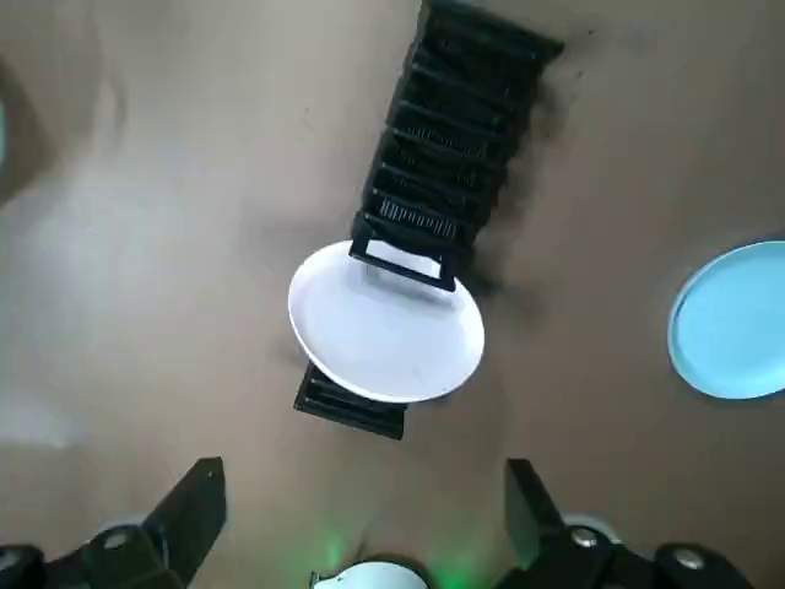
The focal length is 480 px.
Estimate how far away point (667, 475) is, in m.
0.599
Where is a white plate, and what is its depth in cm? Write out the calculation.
Position in the image: (385, 325)
Edges: (289, 291), (481, 354)
Size in the image = sqrt((481 - 289)^2 + (354 - 291)^2) = 202 px
Real size ≈ 18.1 cm
Depth = focal length * real size / size in the image = 480 * 18.1 / 202 = 43.0 cm
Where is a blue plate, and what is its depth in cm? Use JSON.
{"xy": [734, 323], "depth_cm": 52.4}
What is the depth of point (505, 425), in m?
0.580
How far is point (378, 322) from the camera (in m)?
0.454
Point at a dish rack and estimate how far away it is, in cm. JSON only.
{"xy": [448, 134], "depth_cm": 43.6}
